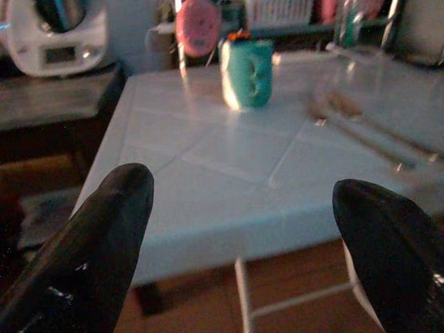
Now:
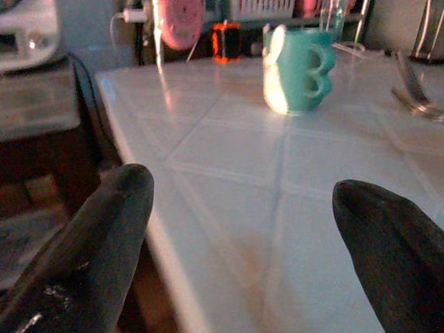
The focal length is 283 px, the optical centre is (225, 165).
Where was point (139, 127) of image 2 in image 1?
[132, 117]
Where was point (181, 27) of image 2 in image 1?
[197, 38]
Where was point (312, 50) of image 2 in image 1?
[250, 60]
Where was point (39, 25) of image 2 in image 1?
[91, 39]
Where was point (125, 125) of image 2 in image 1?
[124, 115]
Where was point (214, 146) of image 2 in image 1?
[170, 131]
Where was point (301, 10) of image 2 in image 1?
[320, 17]
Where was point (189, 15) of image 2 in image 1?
[205, 27]
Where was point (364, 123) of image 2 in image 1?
[293, 118]
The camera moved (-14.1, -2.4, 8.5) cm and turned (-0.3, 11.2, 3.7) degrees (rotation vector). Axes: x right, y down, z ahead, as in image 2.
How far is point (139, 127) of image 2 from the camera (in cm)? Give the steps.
Same point in image 1: (132, 117)
Lens distortion: small
With the camera's turn undone = (132, 117) rotated by (0.3, -11.2, -3.7) degrees = (62, 120)
Disparity in x = 62 - 139 = -77 px
Pixels from centre = 62 - 225 = -163 px
Depth = (focal length * move right - pixels from centre * move ahead) / disparity = (283 * (-14.1) - (-163) * 8.5) / (-77) = (-3990.3 - (-1385.5)) / (-77) = -2604.8 / (-77) = 33.8 cm
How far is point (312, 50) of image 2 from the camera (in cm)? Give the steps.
Same point in image 1: (250, 60)
Lens distortion: small
With the camera's turn undone = (250, 60) rotated by (0.3, -11.2, -3.7) degrees = (188, 58)
Disparity in x = 188 - 312 = -124 px
Pixels from centre = 188 - 225 = -37 px
Depth = (focal length * move right - pixels from centre * move ahead) / disparity = (283 * (-14.1) - (-37) * 8.5) / (-124) = (-3990.3 - (-314.5)) / (-124) = -3675.8 / (-124) = 29.6 cm
